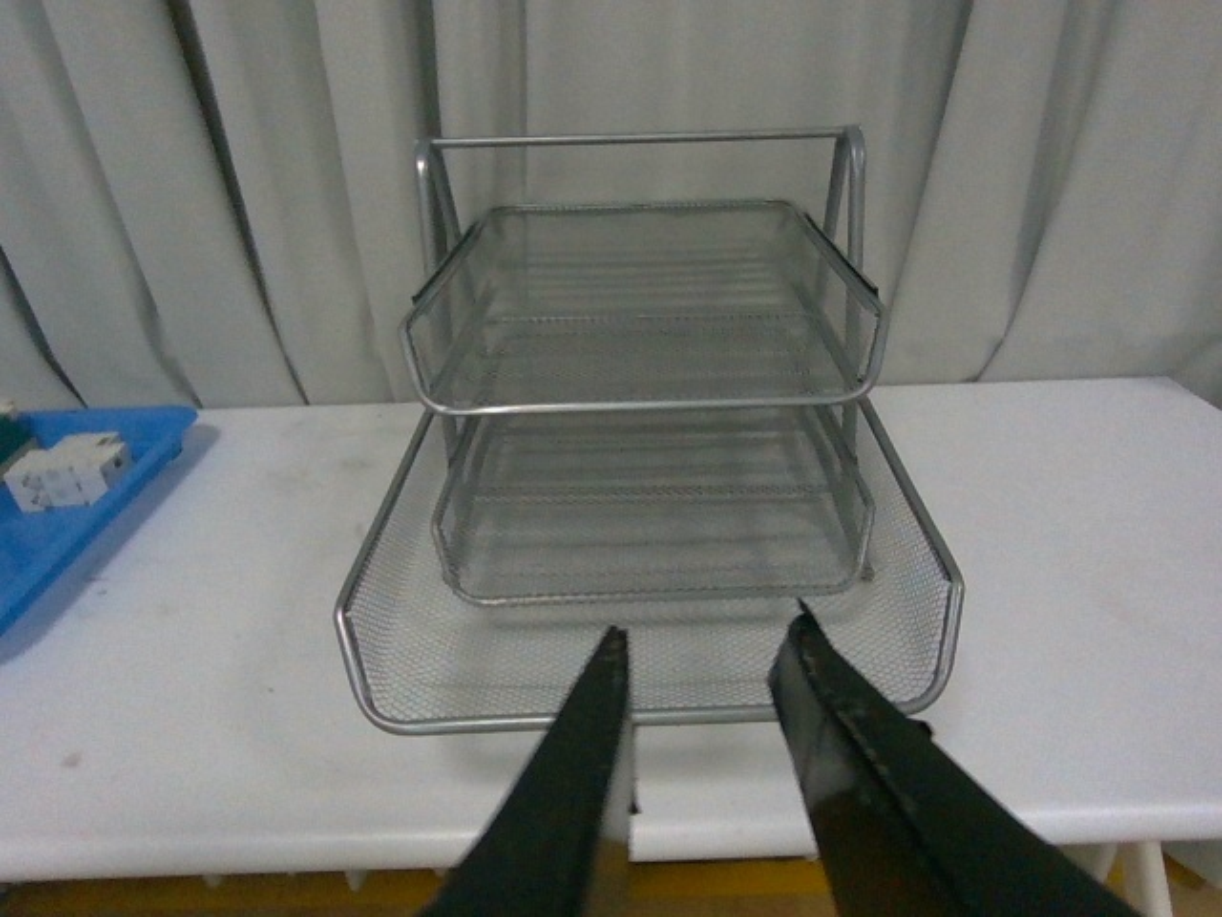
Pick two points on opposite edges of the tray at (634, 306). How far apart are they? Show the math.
Real size: about 26.3 cm
Edge pixels: (408, 313), (878, 298)
Apparent size = sqrt((878 - 408)^2 + (313 - 298)^2) = 470 px
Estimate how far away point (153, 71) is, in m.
0.58
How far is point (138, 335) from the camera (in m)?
0.71
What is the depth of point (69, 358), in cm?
72.8
